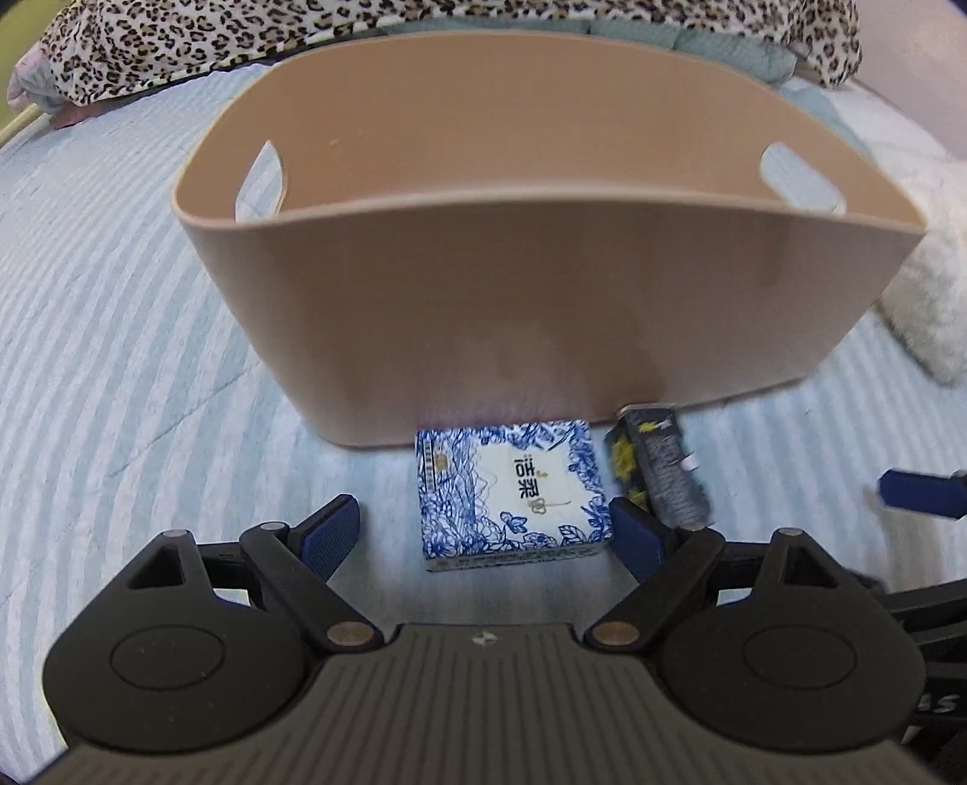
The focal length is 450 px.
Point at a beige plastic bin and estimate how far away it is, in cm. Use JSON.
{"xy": [544, 301], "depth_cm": 10.5}
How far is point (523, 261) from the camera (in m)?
0.092
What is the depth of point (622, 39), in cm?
50.8
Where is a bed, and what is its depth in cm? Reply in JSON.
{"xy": [121, 375], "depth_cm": 17.8}
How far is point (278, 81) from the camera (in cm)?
16.4
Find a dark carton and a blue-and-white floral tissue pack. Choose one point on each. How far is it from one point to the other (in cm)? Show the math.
Dark carton: at (662, 465), depth: about 15.1 cm
Blue-and-white floral tissue pack: at (514, 493), depth: about 14.4 cm
Difference across the image: about 5.4 cm
Depth difference = 15.1 - 14.4 = 0.7 cm
Total distance = sqrt(difference across the image^2 + depth difference^2) = sqrt(5.4^2 + 0.7^2) = 5.4 cm
